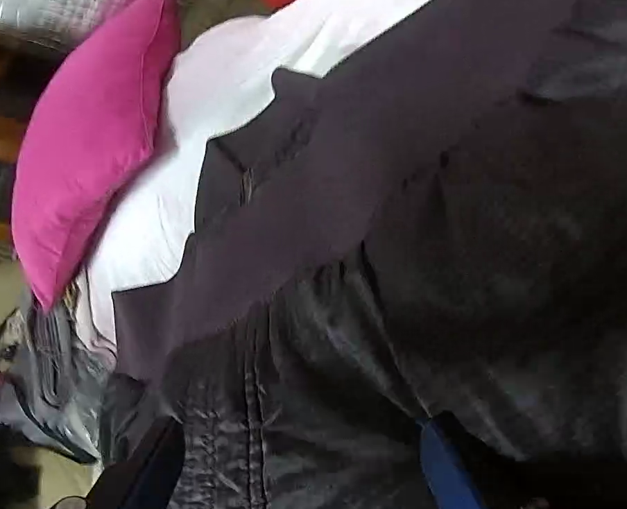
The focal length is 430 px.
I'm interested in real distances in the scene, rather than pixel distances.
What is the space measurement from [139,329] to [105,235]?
0.233m

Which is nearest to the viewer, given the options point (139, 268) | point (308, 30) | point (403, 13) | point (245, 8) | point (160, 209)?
point (403, 13)

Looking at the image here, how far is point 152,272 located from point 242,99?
8.85 inches

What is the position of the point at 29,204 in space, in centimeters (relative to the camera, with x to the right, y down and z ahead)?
(-35.5, -7.3, 44.8)

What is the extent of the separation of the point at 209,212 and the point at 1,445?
61.1 cm

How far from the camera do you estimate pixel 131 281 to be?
1.596 feet

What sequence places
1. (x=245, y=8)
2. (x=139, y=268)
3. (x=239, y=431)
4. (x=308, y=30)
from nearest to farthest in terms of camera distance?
(x=239, y=431)
(x=308, y=30)
(x=139, y=268)
(x=245, y=8)

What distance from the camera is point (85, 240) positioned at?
1.541 feet

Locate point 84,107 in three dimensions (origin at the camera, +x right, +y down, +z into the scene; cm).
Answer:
(-23.9, -16.3, 38.5)

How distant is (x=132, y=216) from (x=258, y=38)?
0.742ft

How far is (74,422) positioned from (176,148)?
1.553 feet

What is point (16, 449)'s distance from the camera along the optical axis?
56.5cm

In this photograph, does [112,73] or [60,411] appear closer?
[112,73]

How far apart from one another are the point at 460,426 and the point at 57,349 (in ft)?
2.146

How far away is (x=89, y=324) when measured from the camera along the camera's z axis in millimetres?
577

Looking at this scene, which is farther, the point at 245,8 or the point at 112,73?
the point at 245,8

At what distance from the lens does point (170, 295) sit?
288 millimetres

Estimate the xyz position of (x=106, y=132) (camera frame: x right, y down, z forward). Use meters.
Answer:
(-0.189, -0.117, 0.350)

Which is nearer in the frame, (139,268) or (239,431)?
(239,431)

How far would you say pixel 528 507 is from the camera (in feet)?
0.212

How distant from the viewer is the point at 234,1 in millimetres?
646

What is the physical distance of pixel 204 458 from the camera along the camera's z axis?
158 mm

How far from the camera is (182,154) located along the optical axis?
0.365 m
